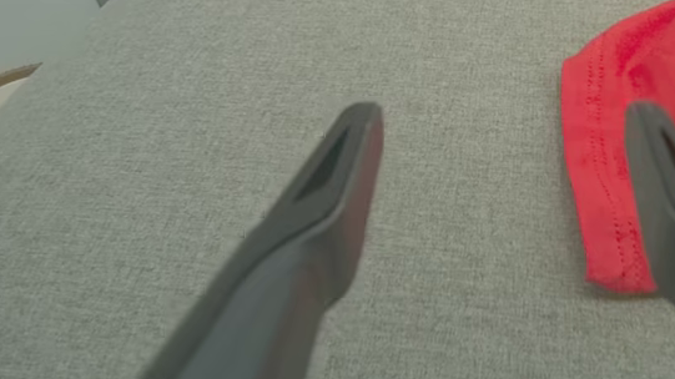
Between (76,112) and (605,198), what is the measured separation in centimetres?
24.1

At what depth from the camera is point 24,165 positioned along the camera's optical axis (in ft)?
0.97

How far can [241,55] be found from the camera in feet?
1.02

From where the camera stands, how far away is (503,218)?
0.735 ft

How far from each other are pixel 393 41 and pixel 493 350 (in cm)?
15.9

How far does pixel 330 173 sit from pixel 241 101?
0.20 metres

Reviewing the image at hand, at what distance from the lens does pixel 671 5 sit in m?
0.26

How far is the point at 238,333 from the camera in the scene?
0.07m

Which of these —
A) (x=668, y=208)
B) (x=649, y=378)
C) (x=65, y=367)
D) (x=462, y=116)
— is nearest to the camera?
(x=668, y=208)

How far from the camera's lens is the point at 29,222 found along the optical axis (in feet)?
0.89

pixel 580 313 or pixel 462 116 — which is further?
pixel 462 116

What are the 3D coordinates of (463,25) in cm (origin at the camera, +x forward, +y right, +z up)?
(29.5, 6.2, 8.2)

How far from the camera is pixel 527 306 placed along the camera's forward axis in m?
0.21

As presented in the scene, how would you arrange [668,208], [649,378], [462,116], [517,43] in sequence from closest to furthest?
[668,208], [649,378], [462,116], [517,43]

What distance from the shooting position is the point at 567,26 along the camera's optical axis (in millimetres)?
280

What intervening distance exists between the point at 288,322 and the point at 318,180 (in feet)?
0.07

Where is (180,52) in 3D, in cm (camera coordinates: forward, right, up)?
(32.5, -7.8, 7.0)

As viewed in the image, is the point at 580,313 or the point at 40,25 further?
the point at 40,25

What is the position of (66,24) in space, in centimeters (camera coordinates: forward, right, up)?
(83.9, -33.8, 21.3)

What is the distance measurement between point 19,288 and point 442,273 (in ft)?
0.50

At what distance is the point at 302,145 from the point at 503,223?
9.1cm

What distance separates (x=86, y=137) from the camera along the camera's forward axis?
296mm
